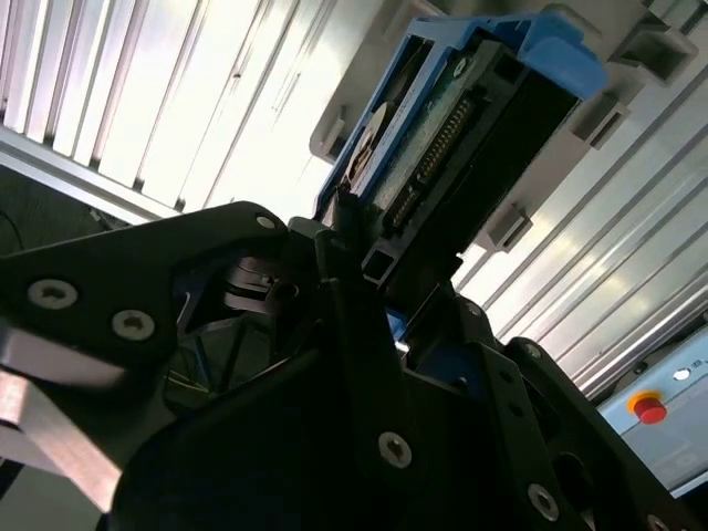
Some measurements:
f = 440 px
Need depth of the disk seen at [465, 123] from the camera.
The depth is 4.4in.
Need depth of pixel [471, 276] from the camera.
The depth is 17.6in.
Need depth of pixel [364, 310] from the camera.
The depth is 3.7in.
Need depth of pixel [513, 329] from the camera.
The depth is 18.9in.
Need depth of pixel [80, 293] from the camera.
The depth is 2.8in.
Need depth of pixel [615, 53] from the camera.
The depth is 12.8in.
